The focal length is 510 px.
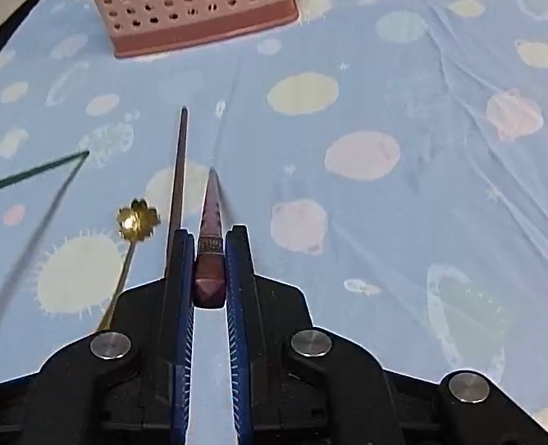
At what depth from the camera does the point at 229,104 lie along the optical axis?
14.96 inches

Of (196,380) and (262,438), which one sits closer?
(262,438)

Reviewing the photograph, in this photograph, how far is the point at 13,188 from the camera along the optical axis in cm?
36.4

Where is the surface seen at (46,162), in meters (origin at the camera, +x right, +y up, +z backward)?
(-0.181, 0.043, -0.376)

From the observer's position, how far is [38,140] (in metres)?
0.40

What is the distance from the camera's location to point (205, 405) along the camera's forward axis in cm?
23.8

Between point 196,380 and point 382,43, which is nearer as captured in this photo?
point 196,380

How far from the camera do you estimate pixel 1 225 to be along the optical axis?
1.117 ft

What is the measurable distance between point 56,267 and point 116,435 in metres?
0.27

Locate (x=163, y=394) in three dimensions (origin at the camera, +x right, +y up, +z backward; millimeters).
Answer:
(-15, -26, -71)

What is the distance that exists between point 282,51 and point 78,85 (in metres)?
0.20

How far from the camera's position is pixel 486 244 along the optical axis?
261mm

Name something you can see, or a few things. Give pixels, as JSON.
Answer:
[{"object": "dark purple chopstick", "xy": [210, 216]}]

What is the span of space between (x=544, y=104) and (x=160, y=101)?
0.975 feet

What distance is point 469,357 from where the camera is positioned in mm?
226

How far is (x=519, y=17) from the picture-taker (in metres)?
0.38

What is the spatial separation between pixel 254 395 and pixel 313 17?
0.42 m

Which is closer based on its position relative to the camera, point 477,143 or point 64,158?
point 477,143
